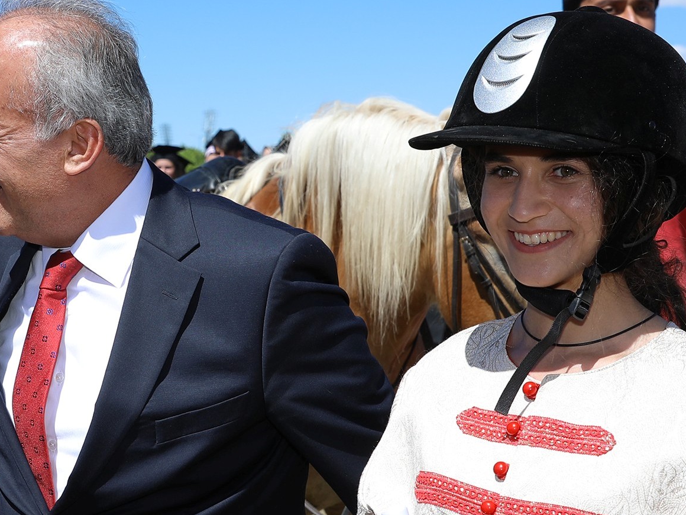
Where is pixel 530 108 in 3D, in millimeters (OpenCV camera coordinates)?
(235, -190, 1766)

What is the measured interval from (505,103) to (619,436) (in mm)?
458

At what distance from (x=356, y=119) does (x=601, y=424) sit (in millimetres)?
2400

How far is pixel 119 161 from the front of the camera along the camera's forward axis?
2.18m

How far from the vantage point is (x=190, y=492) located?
1992 mm

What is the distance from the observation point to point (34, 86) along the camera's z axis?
6.84 ft

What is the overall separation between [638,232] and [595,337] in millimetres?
152

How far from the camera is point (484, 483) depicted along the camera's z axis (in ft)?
5.68

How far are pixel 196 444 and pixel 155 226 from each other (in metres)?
0.39

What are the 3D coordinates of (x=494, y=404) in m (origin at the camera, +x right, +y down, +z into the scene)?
(0.20, 0.20, 1.78)

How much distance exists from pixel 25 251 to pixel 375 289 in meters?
1.75

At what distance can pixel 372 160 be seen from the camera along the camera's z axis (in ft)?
12.8

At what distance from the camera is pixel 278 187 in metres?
4.20

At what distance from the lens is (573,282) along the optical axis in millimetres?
1836

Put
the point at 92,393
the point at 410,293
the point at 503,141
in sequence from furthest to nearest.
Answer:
the point at 410,293
the point at 92,393
the point at 503,141

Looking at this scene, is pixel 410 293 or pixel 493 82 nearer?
pixel 493 82

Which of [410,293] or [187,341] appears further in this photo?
[410,293]

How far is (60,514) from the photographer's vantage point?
1.97 metres

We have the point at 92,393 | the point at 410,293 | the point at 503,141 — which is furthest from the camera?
the point at 410,293

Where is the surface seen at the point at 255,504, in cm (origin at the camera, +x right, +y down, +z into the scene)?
(-14, 40, 205)

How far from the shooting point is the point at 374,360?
82.5 inches

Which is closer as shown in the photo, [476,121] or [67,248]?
[476,121]

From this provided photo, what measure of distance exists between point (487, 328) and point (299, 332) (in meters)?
0.29
